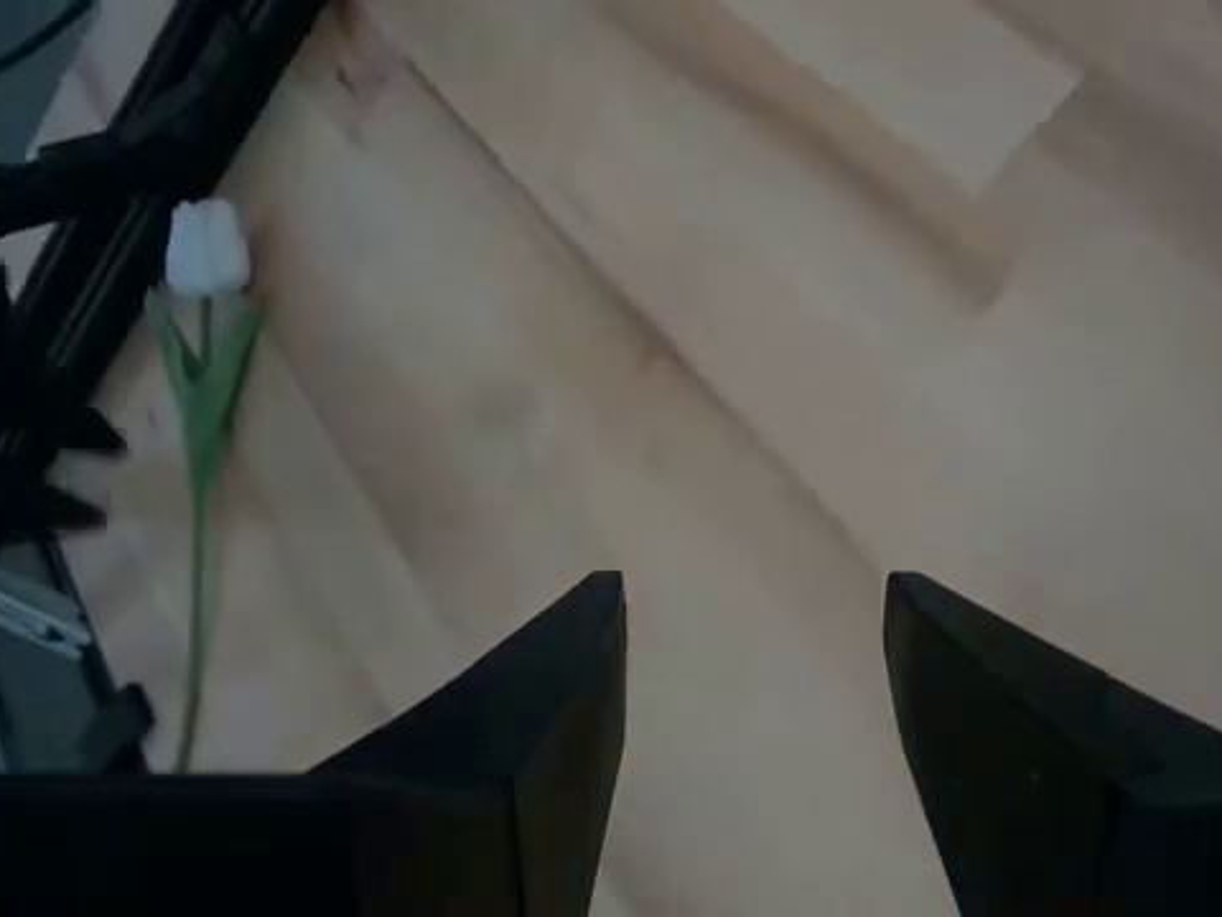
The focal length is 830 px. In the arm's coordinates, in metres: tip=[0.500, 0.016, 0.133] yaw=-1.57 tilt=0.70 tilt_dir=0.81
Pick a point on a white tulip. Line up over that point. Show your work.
White tulip: at (204, 248)
Spot straight below the gripper: (987, 576)
Error right in the image ≈ -0.323 m
Error up in the image ≈ 0.140 m
Image right, in the arm's axes = (cos(yaw), sin(yaw)) = (cos(-1.57), sin(-1.57)) = (0.001, -1.000)
Image up, in the arm's axes = (-sin(yaw), cos(yaw)) = (1.000, 0.001)
Move = error right * image right + error up * image up = -0.323 * (0.001, -1.000) + 0.140 * (1.000, 0.001) = (0.140, 0.323) m
Target = tip + move = (0.500, 0.016) + (0.140, 0.323) = (0.640, 0.339) m
Length of the move = sqrt(0.140^2 + 0.323^2) = 0.352 m
Lined up before the move (within 0.02 m)? 0.352 >= 0.02, so no
